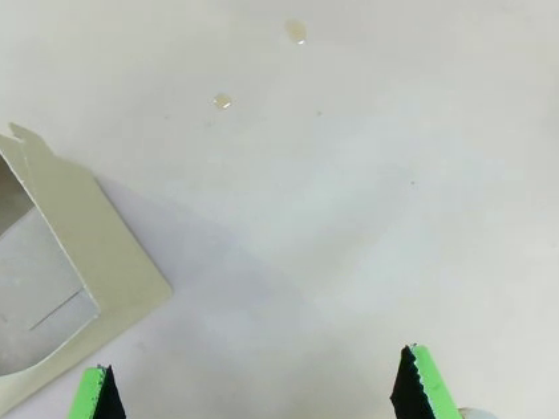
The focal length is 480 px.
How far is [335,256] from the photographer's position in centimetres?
23.9

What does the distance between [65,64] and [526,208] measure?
0.896ft

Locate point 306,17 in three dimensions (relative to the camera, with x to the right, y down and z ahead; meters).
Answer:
(0.016, -0.107, 0.256)

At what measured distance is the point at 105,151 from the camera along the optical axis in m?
0.251

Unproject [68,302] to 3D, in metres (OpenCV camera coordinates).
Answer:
(-0.114, 0.050, 0.241)

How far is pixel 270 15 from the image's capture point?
0.842 ft

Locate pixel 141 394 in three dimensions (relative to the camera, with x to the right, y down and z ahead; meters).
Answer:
(-0.072, 0.098, 0.234)

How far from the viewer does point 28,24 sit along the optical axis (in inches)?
10.40

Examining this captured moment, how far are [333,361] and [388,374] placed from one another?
2.9cm

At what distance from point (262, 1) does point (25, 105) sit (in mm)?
152

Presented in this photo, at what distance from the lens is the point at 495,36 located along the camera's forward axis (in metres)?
0.250

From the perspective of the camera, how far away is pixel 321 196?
0.243 metres

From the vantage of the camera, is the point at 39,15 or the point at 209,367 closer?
the point at 209,367

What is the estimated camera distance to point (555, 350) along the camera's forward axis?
0.747ft

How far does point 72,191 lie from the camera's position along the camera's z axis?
190 mm

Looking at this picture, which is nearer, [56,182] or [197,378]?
[56,182]

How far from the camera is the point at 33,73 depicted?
25.9 cm

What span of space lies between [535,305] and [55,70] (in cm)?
30.3

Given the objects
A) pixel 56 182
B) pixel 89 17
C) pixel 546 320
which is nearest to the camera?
pixel 56 182

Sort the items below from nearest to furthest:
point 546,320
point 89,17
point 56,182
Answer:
point 56,182 < point 546,320 < point 89,17

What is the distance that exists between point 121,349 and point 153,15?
19.0cm

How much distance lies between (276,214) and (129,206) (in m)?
0.078

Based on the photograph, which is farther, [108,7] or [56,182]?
[108,7]
